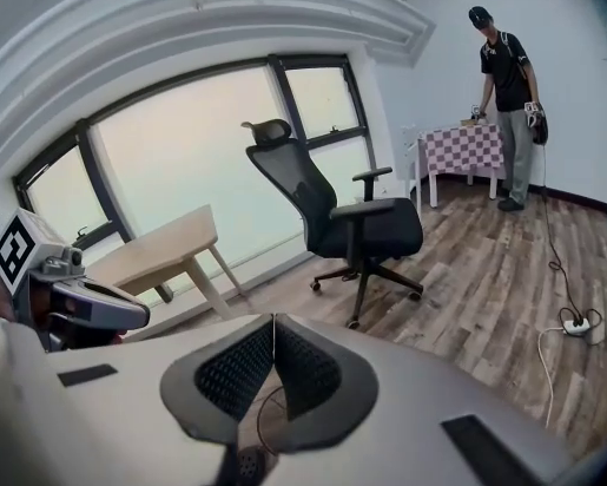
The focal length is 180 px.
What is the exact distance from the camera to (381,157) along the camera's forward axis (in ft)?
6.26

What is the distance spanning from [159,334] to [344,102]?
9.420 feet

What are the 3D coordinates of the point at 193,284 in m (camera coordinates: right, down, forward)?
(-1.008, 0.407, 1.454)

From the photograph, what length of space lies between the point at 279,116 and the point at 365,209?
1.36 m

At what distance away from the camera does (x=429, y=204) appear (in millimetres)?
1818

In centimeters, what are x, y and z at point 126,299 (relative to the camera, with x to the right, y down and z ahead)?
(-20.0, 7.0, 14.3)

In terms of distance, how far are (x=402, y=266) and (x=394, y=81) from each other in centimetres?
205.5

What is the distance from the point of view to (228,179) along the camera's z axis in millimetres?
1341

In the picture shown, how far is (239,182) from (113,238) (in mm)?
1156

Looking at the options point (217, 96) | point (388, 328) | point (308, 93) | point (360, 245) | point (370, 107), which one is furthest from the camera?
point (370, 107)

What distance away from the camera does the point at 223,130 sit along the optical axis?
118.5 centimetres

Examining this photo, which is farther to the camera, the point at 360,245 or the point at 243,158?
the point at 243,158

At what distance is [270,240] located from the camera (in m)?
1.74

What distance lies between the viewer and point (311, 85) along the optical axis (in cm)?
139.2

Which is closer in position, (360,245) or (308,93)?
(360,245)

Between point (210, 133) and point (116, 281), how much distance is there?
1.28m

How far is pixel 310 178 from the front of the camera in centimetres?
98.2

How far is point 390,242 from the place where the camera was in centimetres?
70.1

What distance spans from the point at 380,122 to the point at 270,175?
1686 mm

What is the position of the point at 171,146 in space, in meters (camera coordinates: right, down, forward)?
(-0.991, -0.734, 1.021)

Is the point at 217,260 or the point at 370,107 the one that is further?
the point at 370,107

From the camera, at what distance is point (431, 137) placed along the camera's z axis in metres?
1.33

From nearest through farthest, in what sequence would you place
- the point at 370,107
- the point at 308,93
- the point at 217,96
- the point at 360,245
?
the point at 360,245 < the point at 217,96 < the point at 308,93 < the point at 370,107
